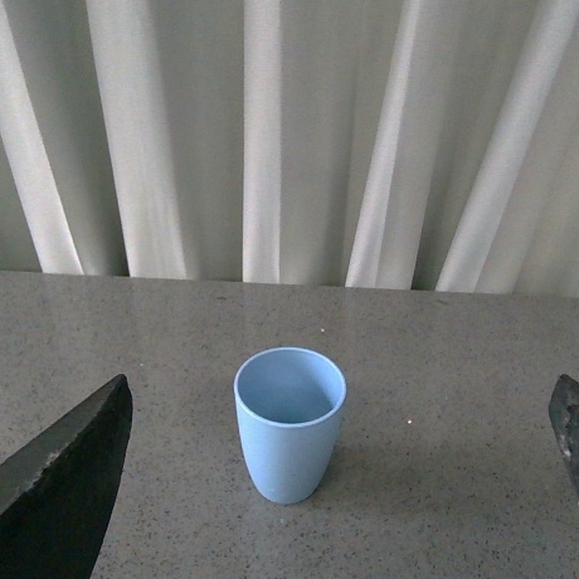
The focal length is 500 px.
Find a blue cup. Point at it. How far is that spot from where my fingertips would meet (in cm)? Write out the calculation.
Where the fingertips would meet: at (333, 394), depth ≈ 10.2 cm
Blue cup: at (287, 388), depth ≈ 39.4 cm
Ahead = object depth - fingertip depth = 39.4 - 10.2 = 29.2 cm
Right of the fingertips ≈ -1.0 cm
Down from the fingertips ≈ 5.7 cm
Straight-line distance = √(ahead² + right² + down²) = √(29.2² + (-1.0)² + 5.7²) = 29.8 cm
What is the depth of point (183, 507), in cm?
37.8
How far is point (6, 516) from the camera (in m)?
0.063
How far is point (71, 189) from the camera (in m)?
0.591
